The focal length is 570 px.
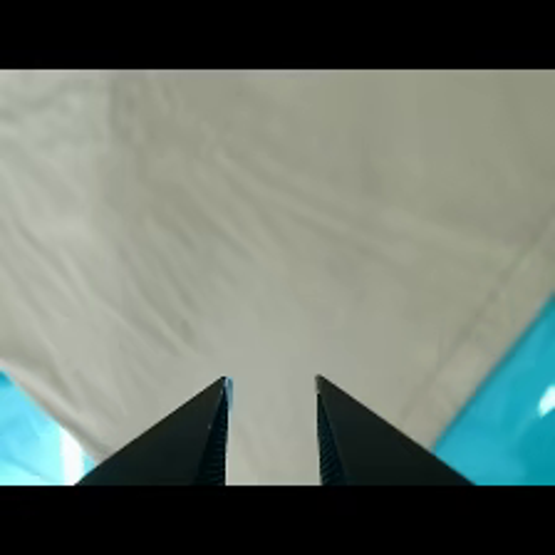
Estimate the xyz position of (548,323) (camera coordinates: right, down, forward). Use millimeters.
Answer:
(141, 7, 261)

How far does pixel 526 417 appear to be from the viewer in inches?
11.13

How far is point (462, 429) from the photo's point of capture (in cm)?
30.3

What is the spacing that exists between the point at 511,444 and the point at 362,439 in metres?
0.207

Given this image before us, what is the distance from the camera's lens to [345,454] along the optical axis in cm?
12.7

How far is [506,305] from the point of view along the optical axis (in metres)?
0.267

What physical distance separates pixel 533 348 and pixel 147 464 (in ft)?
0.731

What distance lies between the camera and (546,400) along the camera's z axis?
0.901ft

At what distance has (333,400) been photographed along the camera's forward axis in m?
0.149

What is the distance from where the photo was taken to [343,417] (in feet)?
0.449

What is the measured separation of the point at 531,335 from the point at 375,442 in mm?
182

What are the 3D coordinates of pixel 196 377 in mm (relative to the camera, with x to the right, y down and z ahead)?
(-30, 47, 386)

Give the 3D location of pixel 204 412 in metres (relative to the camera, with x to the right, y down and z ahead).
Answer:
(-0.009, 0.025, 0.139)

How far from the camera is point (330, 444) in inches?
5.71

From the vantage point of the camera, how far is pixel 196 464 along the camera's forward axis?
121mm

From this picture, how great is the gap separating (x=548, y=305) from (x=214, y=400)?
0.185m
